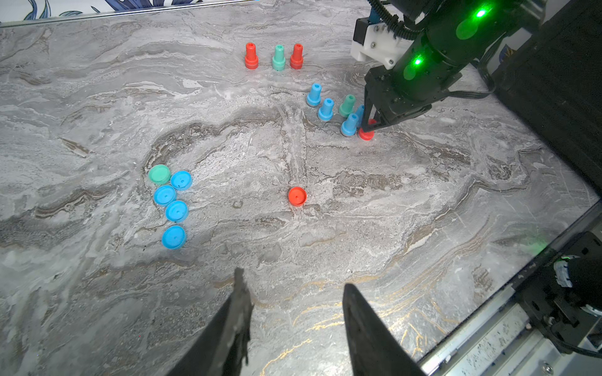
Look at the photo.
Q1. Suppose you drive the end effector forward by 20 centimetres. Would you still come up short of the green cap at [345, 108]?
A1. yes

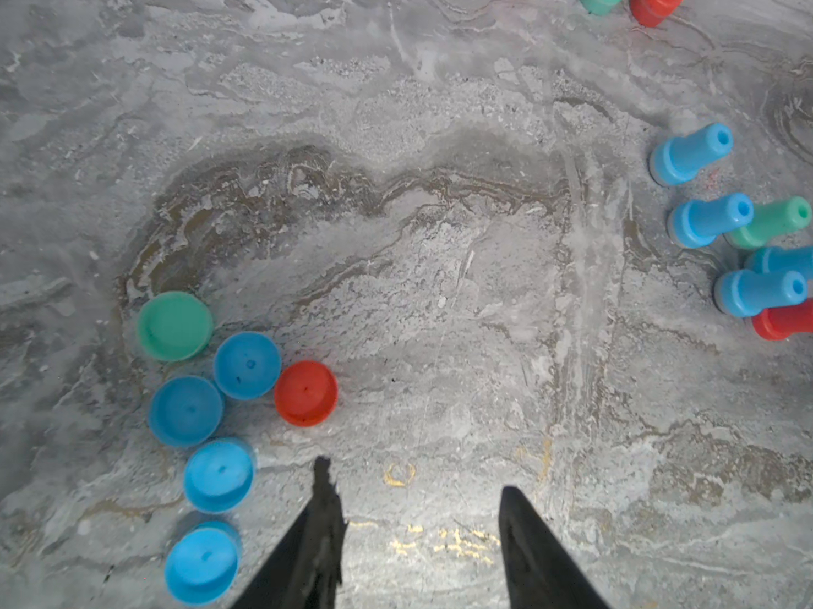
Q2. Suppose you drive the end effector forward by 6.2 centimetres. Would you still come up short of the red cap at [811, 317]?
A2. yes

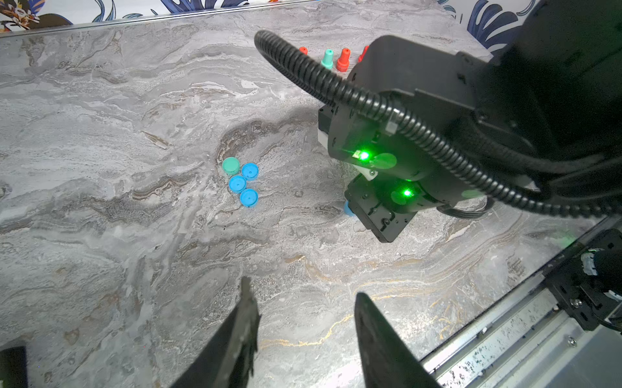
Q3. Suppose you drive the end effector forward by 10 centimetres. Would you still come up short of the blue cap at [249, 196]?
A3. yes

